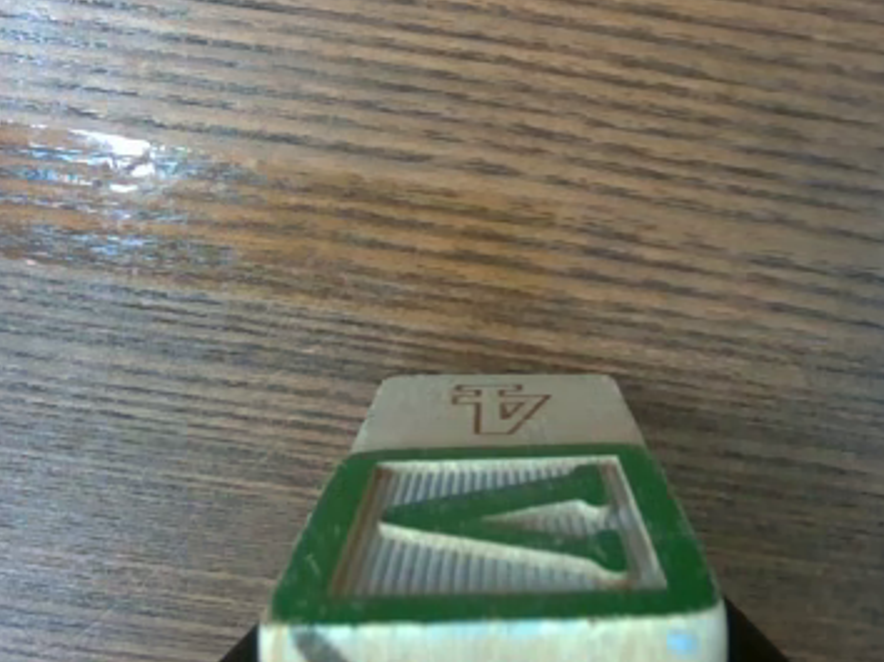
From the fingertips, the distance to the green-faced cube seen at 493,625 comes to 0.041 m.
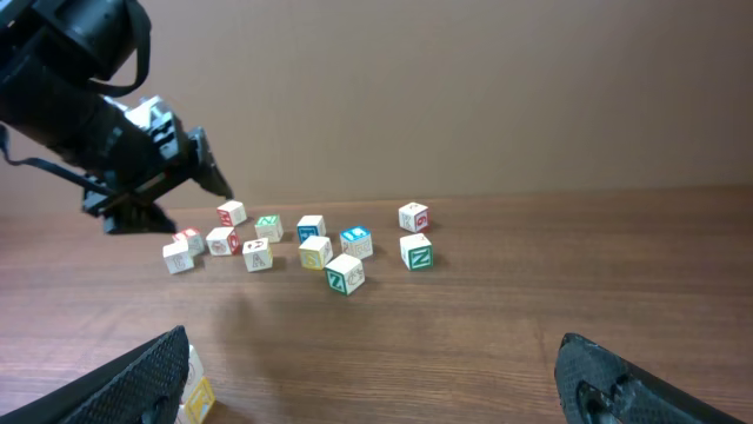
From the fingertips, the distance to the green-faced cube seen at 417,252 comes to 0.353 m.
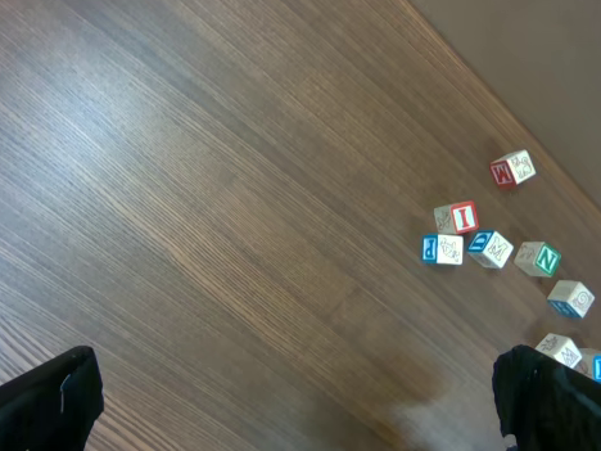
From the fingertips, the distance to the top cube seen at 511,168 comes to 0.439 m.
